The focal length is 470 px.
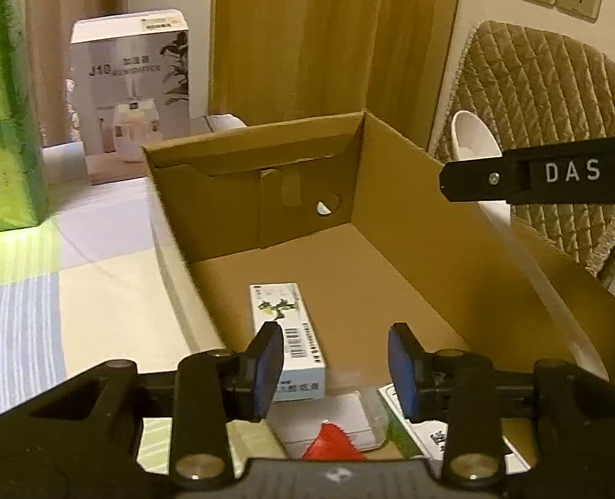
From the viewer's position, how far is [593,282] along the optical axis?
249mm

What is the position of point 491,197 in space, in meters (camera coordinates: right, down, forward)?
(0.069, -0.019, 0.166)

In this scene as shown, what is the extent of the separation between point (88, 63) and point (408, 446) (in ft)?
1.546

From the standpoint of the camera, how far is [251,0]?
621 millimetres

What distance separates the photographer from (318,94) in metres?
0.783

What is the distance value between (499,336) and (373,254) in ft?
0.537

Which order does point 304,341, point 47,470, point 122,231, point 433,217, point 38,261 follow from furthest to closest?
point 122,231 → point 38,261 → point 433,217 → point 304,341 → point 47,470

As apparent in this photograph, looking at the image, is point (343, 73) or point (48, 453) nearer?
point (48, 453)

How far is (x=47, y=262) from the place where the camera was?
1.361 ft

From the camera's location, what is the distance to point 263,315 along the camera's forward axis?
13.08 inches

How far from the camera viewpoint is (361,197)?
1.545 ft

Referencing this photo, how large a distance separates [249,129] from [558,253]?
10.16 inches

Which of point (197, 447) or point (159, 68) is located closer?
point (197, 447)

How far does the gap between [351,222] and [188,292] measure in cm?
28.9

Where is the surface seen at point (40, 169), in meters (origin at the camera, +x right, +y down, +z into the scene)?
(-0.299, -0.084, 0.458)

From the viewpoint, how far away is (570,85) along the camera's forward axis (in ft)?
2.015

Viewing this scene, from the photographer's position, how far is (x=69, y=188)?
517mm

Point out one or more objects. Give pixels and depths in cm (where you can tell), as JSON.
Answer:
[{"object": "small white carton", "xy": [287, 336]}, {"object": "red packet", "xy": [331, 444], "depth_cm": 25.7}, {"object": "spoon", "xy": [472, 140], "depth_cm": 22.4}, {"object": "box", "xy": [479, 252], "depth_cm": 33.7}, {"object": "worktop", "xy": [64, 272], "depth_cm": 40.8}]
